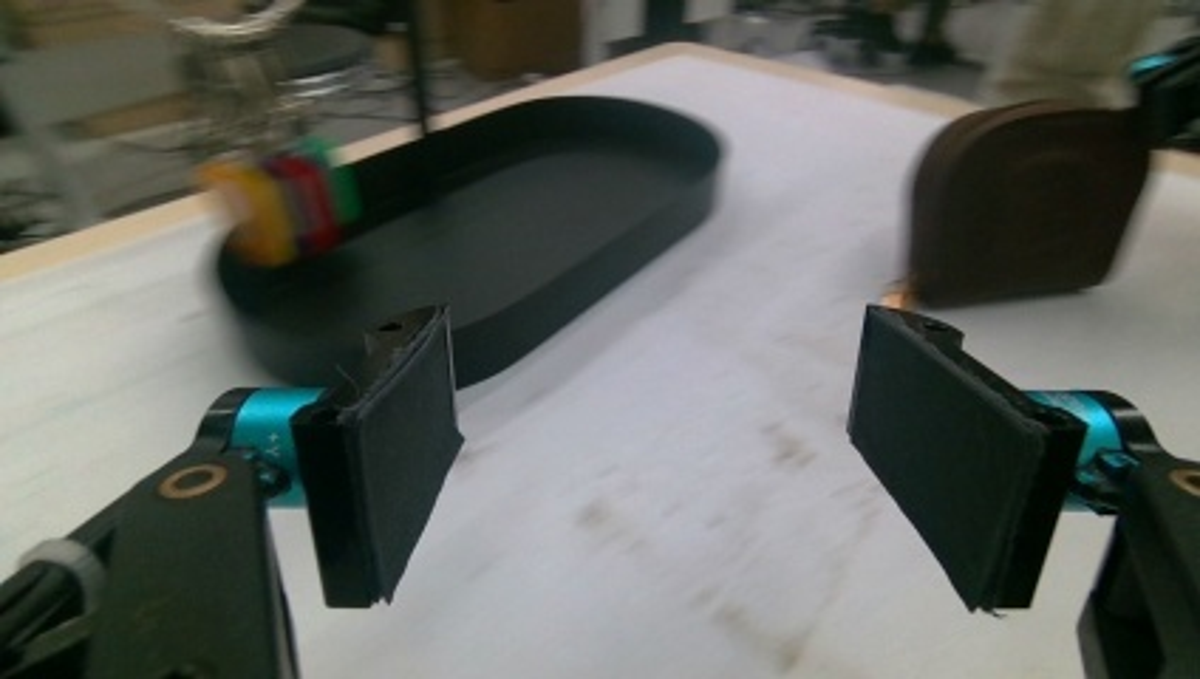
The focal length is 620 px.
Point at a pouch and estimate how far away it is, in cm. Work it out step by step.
Position in the image: (1025, 199)
Opposite edges: (909, 215), (1145, 184)
Size in pixels = sqrt((1145 - 909)^2 + (215 - 184)^2) = 238 px
True size ≈ 10.0 cm
Depth = focal length * true size / size in pixels = 620 * 10.0 / 238 = 26.1 cm
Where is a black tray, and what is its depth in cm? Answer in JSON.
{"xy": [567, 210], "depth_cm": 35.6}
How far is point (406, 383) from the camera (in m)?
0.08
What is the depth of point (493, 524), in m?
0.20
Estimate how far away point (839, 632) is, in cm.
17.2
